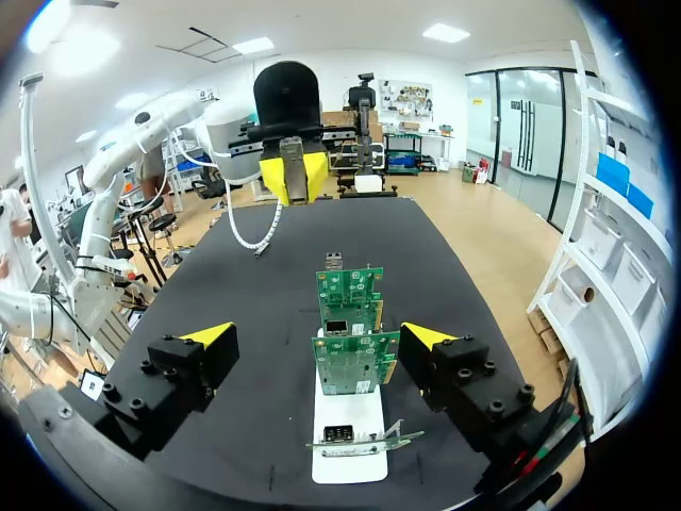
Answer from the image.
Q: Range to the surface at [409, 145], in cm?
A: 368.0 cm from the camera.
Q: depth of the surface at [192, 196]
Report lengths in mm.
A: Depth: 3963 mm.
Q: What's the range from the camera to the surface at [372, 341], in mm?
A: It's 150 mm away.
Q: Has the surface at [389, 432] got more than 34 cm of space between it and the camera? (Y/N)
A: N.
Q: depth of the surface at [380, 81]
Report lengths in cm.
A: The surface at [380, 81] sits about 313.6 cm away.
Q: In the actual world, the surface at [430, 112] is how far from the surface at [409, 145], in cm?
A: Close to 86.0 cm.
